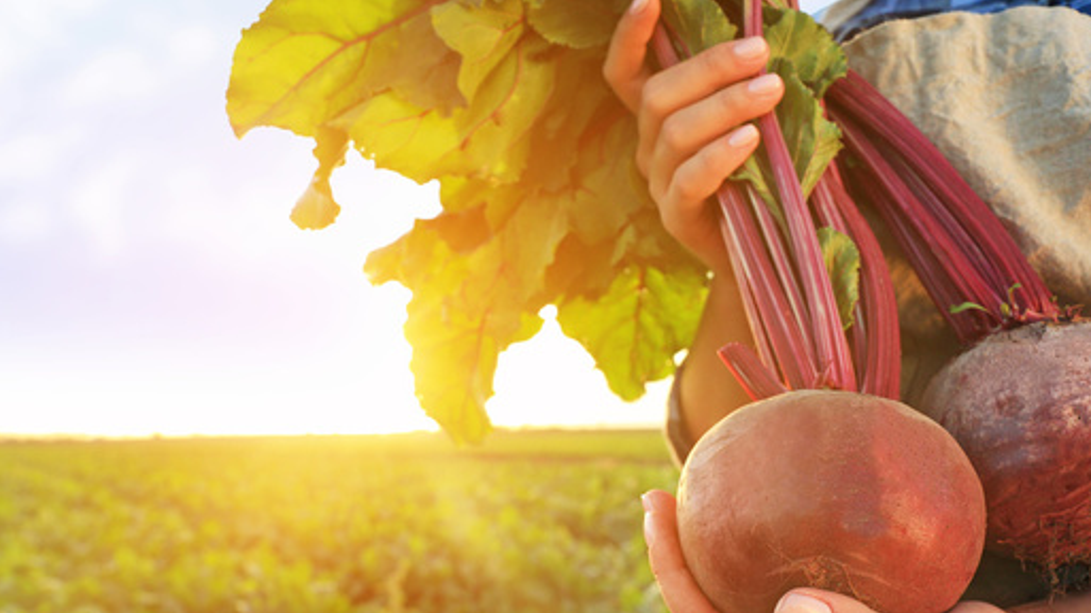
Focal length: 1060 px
- How far off is the dark red beetroot near (830, 507) from whoever took this picture?
- about 14.9 inches
